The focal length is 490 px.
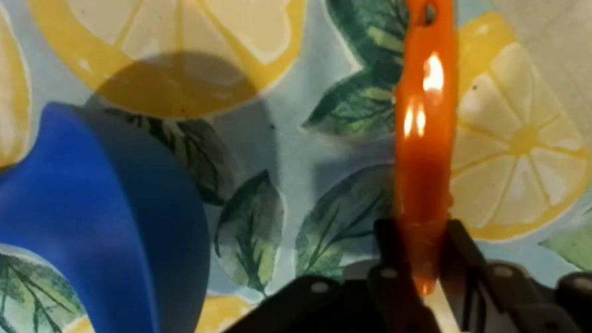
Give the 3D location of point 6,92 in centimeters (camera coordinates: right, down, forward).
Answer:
(-8.6, -2.2, 15.4)

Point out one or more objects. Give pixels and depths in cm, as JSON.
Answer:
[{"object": "orange handle", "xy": [426, 104], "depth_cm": 14.2}]

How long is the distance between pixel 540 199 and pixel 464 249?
46 mm

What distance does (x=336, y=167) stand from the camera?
6.32 inches

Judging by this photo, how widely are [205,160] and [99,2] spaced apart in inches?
2.10

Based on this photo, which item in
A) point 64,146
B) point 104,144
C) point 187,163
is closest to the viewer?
point 104,144

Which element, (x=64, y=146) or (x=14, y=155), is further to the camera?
(x=14, y=155)

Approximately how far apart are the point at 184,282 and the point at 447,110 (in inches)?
3.47

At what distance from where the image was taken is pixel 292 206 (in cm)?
16.6

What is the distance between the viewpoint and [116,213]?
0.145 m

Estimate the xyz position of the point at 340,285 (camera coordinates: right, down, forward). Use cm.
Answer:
(1.1, 3.0, 12.0)

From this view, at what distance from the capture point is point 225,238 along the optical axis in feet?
0.561

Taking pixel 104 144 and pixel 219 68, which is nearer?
pixel 104 144

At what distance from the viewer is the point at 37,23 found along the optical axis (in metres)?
0.146

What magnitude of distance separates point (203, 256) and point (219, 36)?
0.209ft

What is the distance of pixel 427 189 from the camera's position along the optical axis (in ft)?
0.492

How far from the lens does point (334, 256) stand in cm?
17.3

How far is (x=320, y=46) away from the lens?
0.147 m
